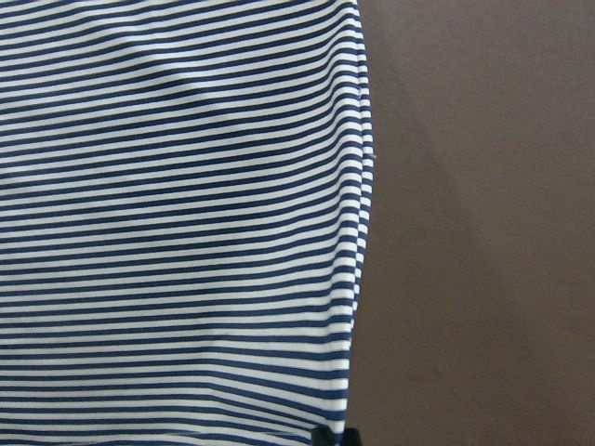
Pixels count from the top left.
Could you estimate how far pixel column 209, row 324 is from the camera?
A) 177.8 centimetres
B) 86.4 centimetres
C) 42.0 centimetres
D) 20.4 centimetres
D
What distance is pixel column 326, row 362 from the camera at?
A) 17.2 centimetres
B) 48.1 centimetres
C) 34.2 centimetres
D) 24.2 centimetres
A
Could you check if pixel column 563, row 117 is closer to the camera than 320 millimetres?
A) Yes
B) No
A
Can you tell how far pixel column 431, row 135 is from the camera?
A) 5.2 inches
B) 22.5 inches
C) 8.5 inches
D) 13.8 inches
C
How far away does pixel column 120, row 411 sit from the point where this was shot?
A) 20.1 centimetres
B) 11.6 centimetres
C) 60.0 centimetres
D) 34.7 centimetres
A
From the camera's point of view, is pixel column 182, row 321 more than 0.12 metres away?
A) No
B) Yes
B
